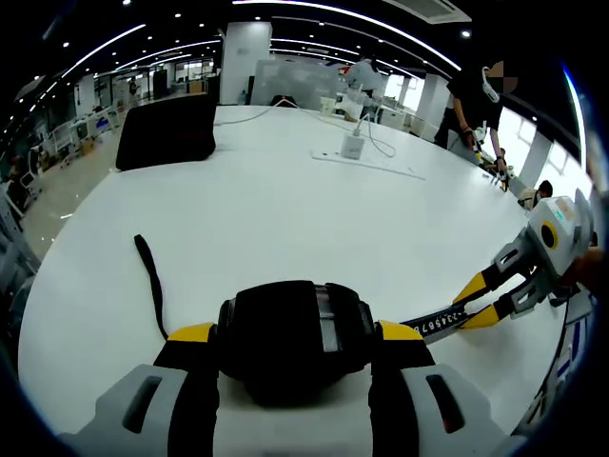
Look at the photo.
Of the two, the spot at pixel column 287, row 248 and the spot at pixel column 325, row 322, the farther is the spot at pixel column 287, row 248.
From the viewpoint of this photo, the spot at pixel column 380, row 177 is 39.6 cm away.
Depth comparison of the spot at pixel column 358, row 184 and the spot at pixel column 446, row 172: the farther is the spot at pixel column 446, row 172.
